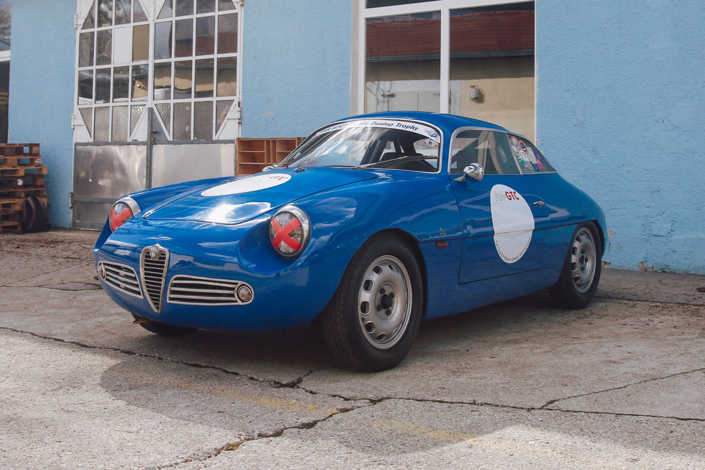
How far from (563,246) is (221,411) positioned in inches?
114

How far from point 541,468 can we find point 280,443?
0.90 meters

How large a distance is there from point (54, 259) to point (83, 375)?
15.3ft

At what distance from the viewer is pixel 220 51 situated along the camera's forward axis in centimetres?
941

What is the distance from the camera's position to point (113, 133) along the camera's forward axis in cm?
1049

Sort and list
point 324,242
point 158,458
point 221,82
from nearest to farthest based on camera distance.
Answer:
point 158,458 < point 324,242 < point 221,82

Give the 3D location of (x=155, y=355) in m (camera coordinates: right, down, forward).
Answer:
(-1.05, 0.65, 3.66)

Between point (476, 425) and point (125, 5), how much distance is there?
31.8 ft

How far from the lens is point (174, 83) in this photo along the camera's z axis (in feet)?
32.3

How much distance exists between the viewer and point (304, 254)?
120 inches

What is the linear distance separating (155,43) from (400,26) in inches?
151

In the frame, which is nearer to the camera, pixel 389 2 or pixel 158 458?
pixel 158 458

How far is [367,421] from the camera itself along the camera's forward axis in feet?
8.72

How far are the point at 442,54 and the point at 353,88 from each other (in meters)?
1.15

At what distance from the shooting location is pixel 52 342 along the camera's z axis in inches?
155

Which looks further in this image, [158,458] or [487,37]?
[487,37]

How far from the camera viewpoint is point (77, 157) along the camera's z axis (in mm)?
10766

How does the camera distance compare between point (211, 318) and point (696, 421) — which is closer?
point (696, 421)

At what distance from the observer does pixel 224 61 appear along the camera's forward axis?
9.36 meters

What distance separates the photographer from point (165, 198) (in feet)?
13.3

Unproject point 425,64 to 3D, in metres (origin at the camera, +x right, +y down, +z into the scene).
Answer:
(0.89, -2.08, 8.34)

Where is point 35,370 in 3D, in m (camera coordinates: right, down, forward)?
(-1.56, 0.67, 3.37)

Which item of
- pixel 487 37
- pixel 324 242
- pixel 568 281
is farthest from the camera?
pixel 487 37
